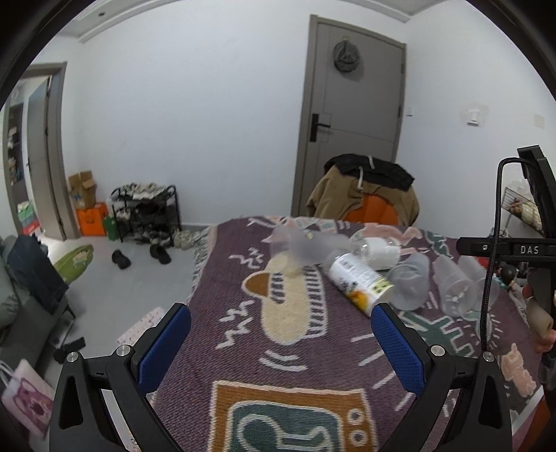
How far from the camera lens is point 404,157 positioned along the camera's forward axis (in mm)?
1494

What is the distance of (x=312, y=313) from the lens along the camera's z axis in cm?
32.2

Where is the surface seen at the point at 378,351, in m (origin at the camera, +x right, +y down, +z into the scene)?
(0.145, 0.161, 0.259)

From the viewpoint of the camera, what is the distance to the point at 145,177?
1619 millimetres

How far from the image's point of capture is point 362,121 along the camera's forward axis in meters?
1.484

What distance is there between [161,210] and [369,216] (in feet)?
5.253

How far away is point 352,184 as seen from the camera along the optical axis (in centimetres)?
105.8

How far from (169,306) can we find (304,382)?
4.106 feet

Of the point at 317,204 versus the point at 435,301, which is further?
the point at 317,204

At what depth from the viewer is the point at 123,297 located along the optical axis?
1.174m

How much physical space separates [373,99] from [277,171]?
1.063 metres

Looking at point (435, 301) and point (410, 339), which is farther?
point (435, 301)

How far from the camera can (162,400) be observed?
171mm

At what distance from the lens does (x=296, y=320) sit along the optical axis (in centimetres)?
30.8

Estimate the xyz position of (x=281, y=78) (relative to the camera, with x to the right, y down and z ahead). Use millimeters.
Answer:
(16, -1258, 1293)

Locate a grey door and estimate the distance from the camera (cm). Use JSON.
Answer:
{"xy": [354, 115], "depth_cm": 145.4}

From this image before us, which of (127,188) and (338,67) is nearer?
(338,67)

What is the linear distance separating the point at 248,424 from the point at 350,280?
25.9 centimetres
